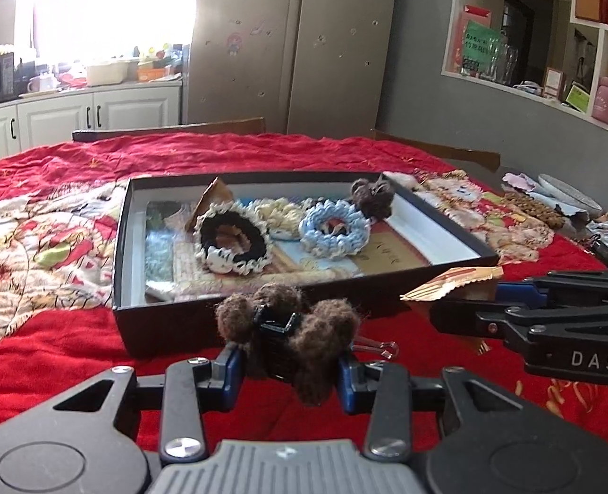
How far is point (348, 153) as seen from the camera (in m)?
0.66

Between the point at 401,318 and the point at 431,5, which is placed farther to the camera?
the point at 431,5

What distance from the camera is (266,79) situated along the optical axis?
1364 millimetres

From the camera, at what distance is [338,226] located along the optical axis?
1.107 feet

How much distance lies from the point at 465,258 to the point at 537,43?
10.519ft

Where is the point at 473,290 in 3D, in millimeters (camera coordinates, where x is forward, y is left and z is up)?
(171, -90, -22)

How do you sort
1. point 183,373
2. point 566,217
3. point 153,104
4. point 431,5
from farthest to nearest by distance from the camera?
point 153,104 → point 431,5 → point 566,217 → point 183,373

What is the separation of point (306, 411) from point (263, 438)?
31 millimetres

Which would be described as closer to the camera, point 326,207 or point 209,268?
point 209,268

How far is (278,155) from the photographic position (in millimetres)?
567

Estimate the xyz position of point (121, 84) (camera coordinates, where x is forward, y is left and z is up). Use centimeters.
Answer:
(145.4, 90.0, 82.5)

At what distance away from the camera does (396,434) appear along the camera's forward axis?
0.204 ft

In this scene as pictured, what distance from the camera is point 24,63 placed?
123.5 centimetres

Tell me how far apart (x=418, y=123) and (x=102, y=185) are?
1.41 m

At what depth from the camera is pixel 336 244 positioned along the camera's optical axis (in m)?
0.31

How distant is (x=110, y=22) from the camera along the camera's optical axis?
61.17 inches

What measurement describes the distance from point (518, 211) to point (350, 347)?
0.54 metres

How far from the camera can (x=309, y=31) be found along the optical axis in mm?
1312

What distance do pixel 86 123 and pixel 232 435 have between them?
181.4cm

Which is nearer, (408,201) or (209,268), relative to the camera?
(209,268)

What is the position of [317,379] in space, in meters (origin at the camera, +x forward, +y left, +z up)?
(0.125, -0.005, -0.049)

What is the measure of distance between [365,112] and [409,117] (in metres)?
0.22

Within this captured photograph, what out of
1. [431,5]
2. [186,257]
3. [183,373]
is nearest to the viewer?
[183,373]
